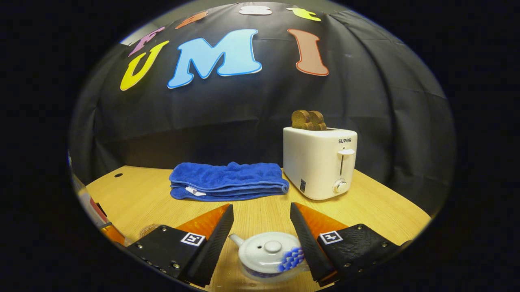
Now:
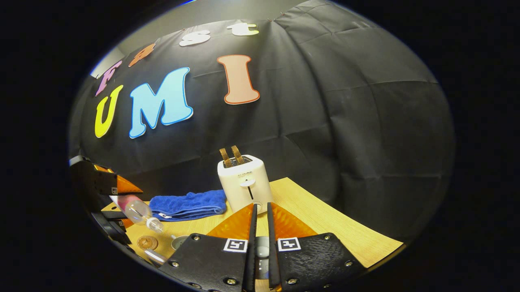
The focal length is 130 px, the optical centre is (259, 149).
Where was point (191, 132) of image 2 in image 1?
[254, 89]
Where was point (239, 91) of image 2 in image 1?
[311, 62]
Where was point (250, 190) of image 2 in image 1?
[342, 162]
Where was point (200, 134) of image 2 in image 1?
[264, 94]
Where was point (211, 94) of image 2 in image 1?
[282, 57]
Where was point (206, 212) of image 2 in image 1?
[264, 190]
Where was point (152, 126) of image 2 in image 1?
[204, 76]
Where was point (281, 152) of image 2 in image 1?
hidden
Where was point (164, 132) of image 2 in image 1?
[217, 84]
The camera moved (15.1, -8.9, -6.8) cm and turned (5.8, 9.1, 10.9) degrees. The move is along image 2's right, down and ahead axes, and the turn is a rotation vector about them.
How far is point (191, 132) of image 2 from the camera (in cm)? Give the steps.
Same point in image 1: (254, 89)
Lens distortion: too large to triangulate
Estimated depth ~ 44.9 cm
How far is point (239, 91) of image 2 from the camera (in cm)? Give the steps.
Same point in image 1: (311, 62)
Lens distortion: too large to triangulate
Estimated depth ~ 50.4 cm
